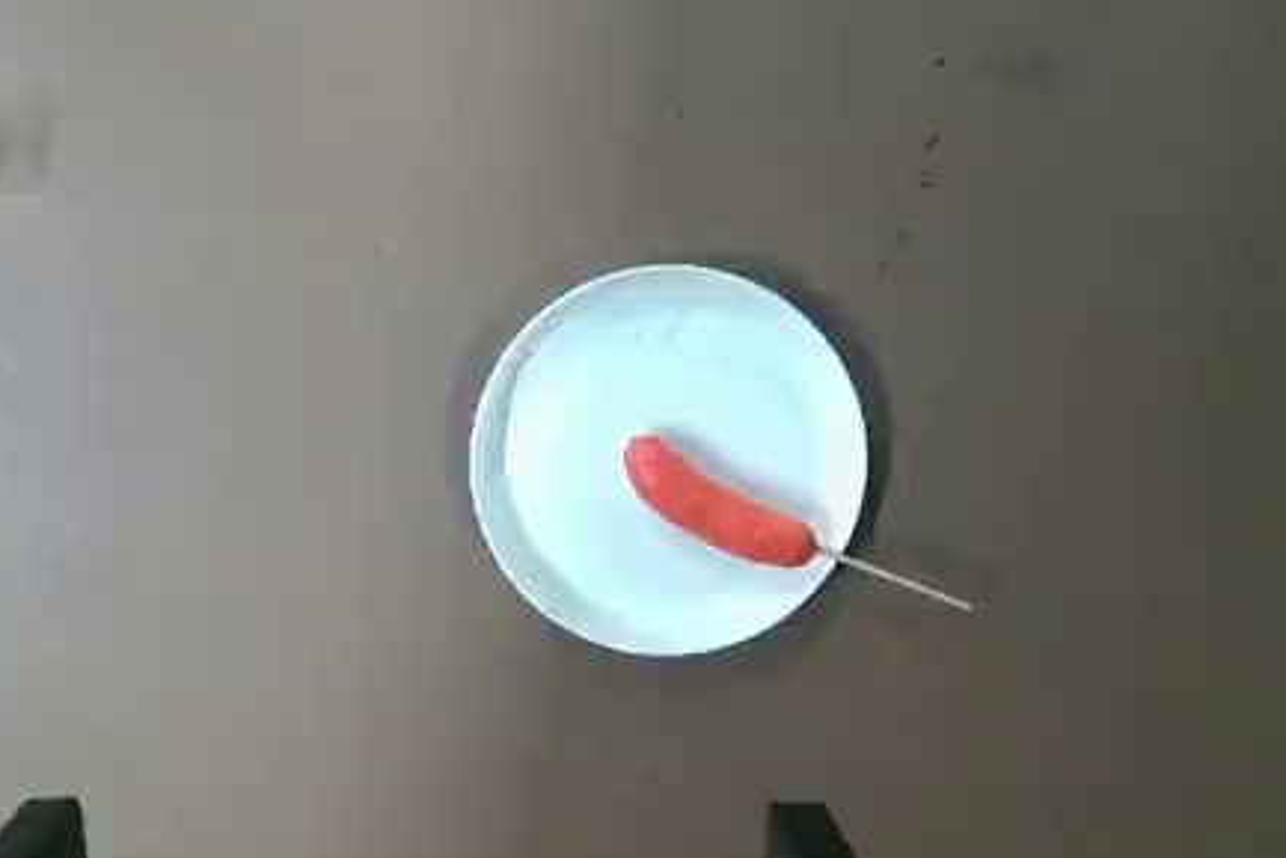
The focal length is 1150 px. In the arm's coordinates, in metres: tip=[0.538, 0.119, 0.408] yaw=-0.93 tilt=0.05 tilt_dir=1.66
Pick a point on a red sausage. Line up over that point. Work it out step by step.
Red sausage: pixel (726, 521)
Going straight down, the gripper lands at: (519, 449)
Offset right in the image ≈ 0.095 m
Offset up in the image ≈ -0.030 m
Image right, in the arm's axes = (cos(yaw), sin(yaw)) = (cos(-0.93), sin(-0.93)) = (0.598, -0.802)
Image up, in the arm's axes = (-sin(yaw), cos(yaw)) = (0.802, 0.598)
Move = offset right * image right + offset up * image up = 0.095 * (0.598, -0.802) + (-0.030) * (0.802, 0.598) = (0.033, -0.094) m
New position = tip + move = (0.538, 0.119) + (0.033, -0.094) = (0.571, 0.025) m
Length of the move = sqrt(0.033^2 + (-0.094)^2) = 0.100 m
Lined up before moving (within 0.02 m)? 0.100 >= 0.02, so no
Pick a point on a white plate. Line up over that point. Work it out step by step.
White plate: pixel (693, 357)
Going straight down, the gripper lands at: (519, 449)
Offset right in the image ≈ 0.083 m
Offset up in the image ≈ 0.043 m
Image right, in the arm's axes = (cos(yaw), sin(yaw)) = (cos(-0.93), sin(-0.93)) = (0.598, -0.802)
Image up, in the arm's axes = (-sin(yaw), cos(yaw)) = (0.802, 0.598)
Move = offset right * image right + offset up * image up = 0.083 * (0.598, -0.802) + 0.043 * (0.802, 0.598) = (0.084, -0.041) m
New position = tip + move = (0.538, 0.119) + (0.084, -0.041) = (0.622, 0.078) m
Length of the move = sqrt(0.084^2 + (-0.041)^2) = 0.093 m
Lined up before moving (within 0.02 m)? 0.093 >= 0.02, so no
